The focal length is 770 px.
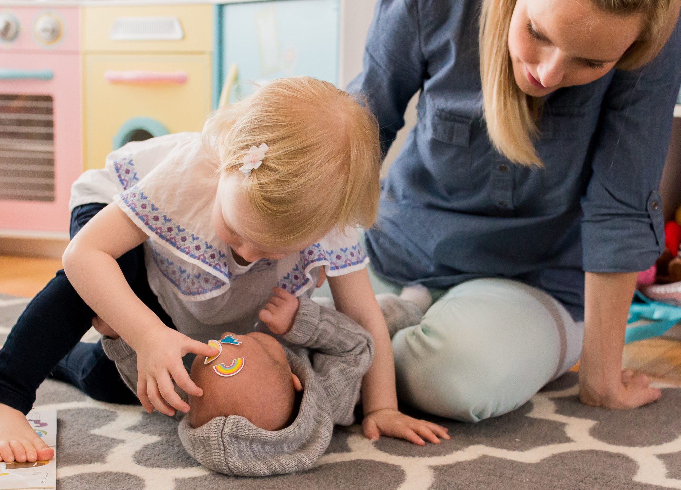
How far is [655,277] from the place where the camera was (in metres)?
1.65

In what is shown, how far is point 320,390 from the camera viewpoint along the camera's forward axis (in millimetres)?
895

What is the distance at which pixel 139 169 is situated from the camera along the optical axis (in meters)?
0.99

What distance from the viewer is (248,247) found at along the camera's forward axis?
0.80 m

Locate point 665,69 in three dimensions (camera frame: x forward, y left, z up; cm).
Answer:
(99, -42, 22)

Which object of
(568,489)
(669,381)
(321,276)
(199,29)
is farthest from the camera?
(199,29)

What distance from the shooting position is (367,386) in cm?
98

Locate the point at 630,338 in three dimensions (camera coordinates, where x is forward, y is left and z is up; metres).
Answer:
(1.42, -0.53, -0.17)

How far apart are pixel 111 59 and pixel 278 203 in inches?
63.1

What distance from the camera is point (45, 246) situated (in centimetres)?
237

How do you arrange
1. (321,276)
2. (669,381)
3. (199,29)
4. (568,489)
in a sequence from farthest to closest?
(199,29) > (669,381) > (321,276) > (568,489)

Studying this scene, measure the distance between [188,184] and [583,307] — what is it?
66 cm

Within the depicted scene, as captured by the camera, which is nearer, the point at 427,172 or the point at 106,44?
the point at 427,172

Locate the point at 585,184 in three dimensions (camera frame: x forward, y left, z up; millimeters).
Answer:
(1103, -348, 87)

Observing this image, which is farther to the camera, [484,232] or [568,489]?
[484,232]

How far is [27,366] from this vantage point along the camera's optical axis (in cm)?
84

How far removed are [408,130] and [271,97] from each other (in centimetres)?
98

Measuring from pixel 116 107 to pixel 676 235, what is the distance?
149 cm

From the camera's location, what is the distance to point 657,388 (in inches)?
46.4

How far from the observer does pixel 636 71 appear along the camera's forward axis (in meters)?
0.99

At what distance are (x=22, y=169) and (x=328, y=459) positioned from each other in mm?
1743

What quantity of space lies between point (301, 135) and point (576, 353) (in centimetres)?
64

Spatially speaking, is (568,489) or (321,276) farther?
(321,276)
